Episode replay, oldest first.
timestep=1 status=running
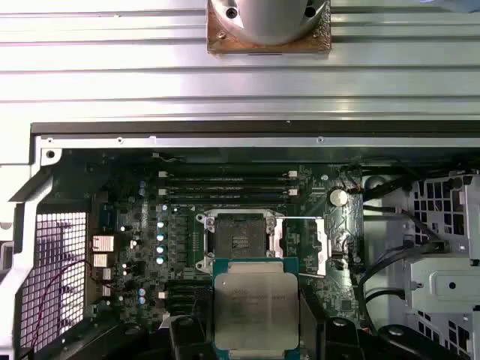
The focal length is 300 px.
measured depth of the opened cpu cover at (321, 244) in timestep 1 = 34.1 centimetres
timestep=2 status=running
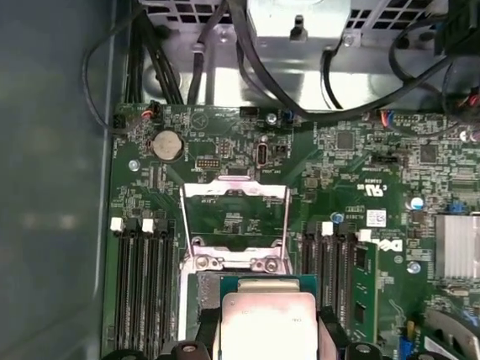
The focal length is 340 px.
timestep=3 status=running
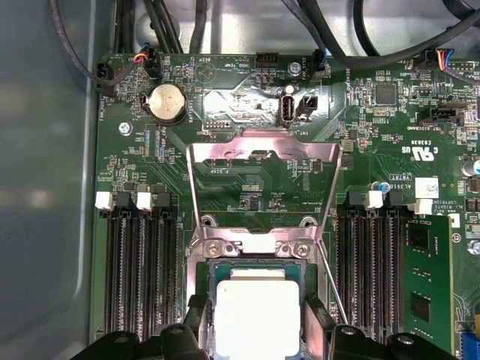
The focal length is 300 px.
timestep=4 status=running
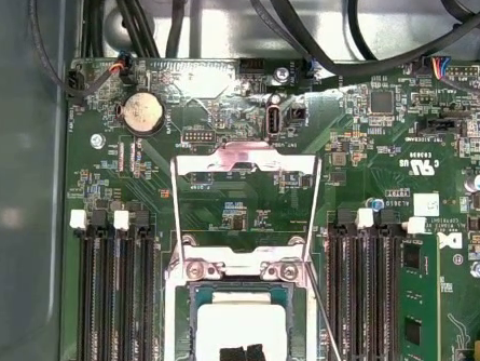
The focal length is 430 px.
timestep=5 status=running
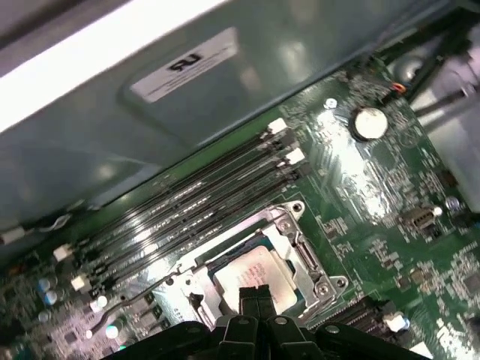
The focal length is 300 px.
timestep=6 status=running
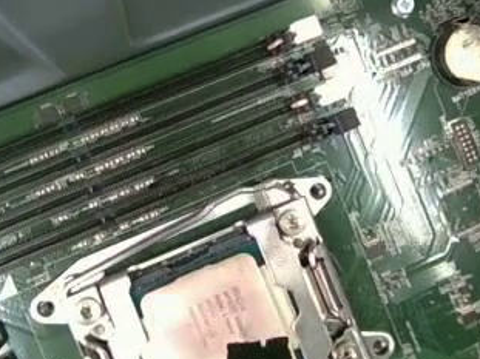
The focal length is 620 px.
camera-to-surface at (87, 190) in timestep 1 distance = 28.4 centimetres
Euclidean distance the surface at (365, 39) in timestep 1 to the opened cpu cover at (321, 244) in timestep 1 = 26.4 centimetres
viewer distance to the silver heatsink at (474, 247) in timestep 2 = 21.0 centimetres
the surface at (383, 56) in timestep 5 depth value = 20.4 centimetres
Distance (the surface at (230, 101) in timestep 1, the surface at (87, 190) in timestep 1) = 19.6 centimetres
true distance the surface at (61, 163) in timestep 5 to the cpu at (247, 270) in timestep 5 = 12.1 centimetres
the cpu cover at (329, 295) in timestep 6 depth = 20.0 centimetres
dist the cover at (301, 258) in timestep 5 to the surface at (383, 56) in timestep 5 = 15.0 centimetres
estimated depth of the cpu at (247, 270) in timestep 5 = 18.2 centimetres
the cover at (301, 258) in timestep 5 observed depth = 18.4 centimetres
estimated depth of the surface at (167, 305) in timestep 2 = 22.5 centimetres
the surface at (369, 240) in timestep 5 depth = 19.0 centimetres
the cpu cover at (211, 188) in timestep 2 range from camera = 22.9 centimetres
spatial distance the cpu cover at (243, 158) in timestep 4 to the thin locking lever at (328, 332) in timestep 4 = 10.2 centimetres
